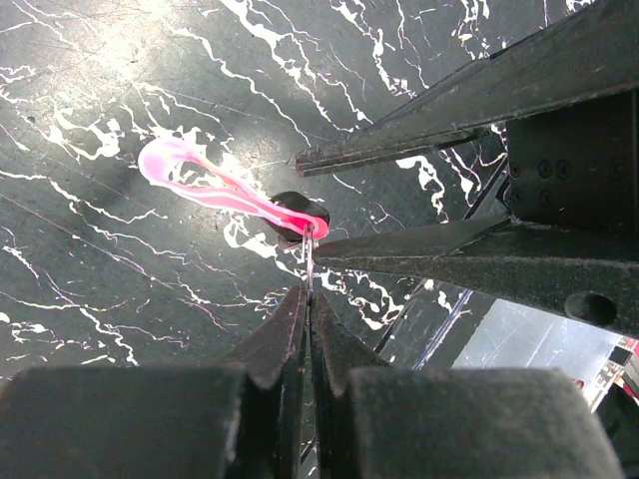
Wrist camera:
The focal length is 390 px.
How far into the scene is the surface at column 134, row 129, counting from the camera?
roughly 26 cm
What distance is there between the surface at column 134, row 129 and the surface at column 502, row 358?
roughly 53 cm
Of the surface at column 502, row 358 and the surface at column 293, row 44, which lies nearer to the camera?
the surface at column 293, row 44
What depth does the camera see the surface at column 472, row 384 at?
roughly 3 cm
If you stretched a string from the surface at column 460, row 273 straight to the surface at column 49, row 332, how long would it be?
roughly 28 cm
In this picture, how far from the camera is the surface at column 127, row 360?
roughly 30 cm
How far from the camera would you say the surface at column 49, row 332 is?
roughly 27 cm
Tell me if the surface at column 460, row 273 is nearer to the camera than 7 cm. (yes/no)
no
